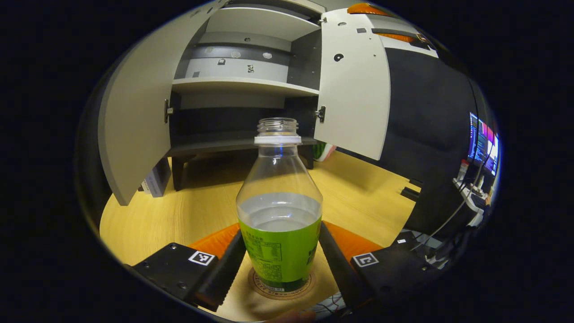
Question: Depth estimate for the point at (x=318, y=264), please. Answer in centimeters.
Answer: 16.5 cm

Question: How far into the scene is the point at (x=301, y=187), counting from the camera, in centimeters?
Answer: 10.3 cm

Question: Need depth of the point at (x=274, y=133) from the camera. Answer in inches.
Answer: 4.0 in

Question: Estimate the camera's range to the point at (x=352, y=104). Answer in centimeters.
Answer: 32.8 cm

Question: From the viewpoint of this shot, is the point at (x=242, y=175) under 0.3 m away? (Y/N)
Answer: N

